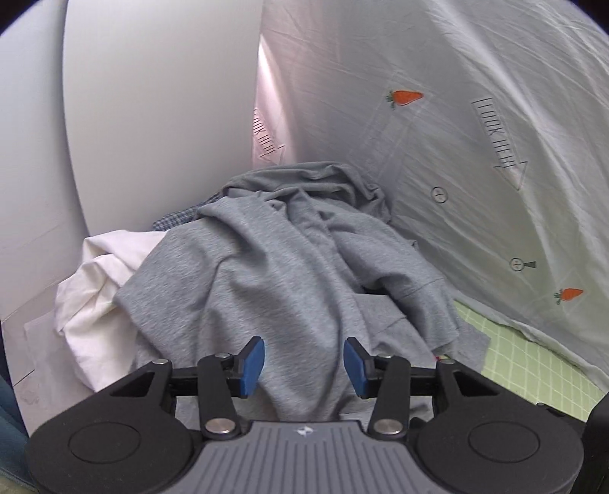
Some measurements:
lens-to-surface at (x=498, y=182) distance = 13.7 inches
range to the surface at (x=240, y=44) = 15.4 inches
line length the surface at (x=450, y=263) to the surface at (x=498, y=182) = 7.0 inches
